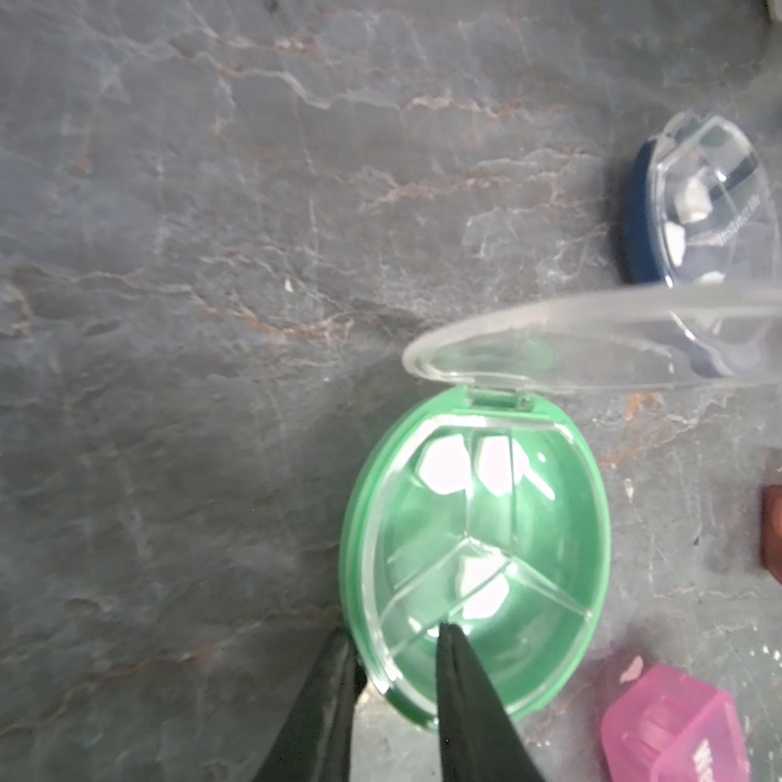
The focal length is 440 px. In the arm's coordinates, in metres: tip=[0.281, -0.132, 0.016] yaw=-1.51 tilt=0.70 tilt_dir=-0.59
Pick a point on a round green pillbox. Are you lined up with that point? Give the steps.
Round green pillbox: pixel (477, 560)
Spot straight below the gripper: (394, 640)
Error right in the image ≈ 0.027 m
Error up in the image ≈ 0.011 m
Image right, in the arm's axes = (cos(yaw), sin(yaw)) = (cos(-1.51), sin(-1.51)) = (0.061, -0.998)
Image up, in the arm's axes = (-sin(yaw), cos(yaw)) = (0.998, 0.061)
Move = error right × image right + error up × image up = 0.027 × (0.061, -0.998) + 0.011 × (0.998, 0.061) = (0.013, -0.026) m
New position = tip + move = (0.281, -0.132) + (0.013, -0.026) = (0.294, -0.158) m
Distance to move = √(0.013² + (-0.026)²) = 0.029 m
Lined up (within 0.02 m)? 0.029 ≥ 0.02, so no
